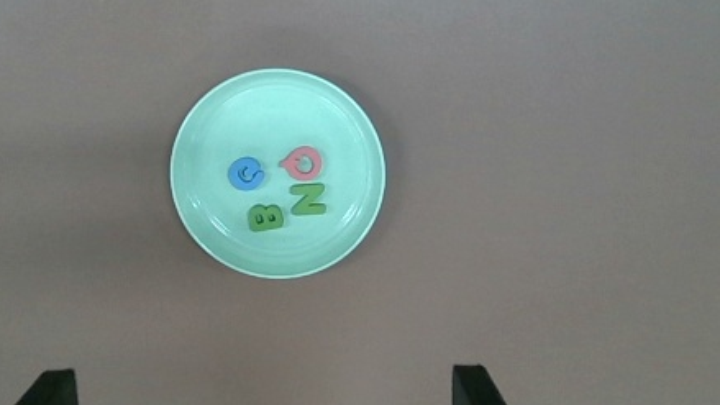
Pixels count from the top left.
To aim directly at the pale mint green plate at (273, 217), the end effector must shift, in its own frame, down.
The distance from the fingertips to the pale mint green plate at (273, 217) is 44.7 cm.
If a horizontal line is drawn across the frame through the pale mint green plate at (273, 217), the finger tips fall below it.
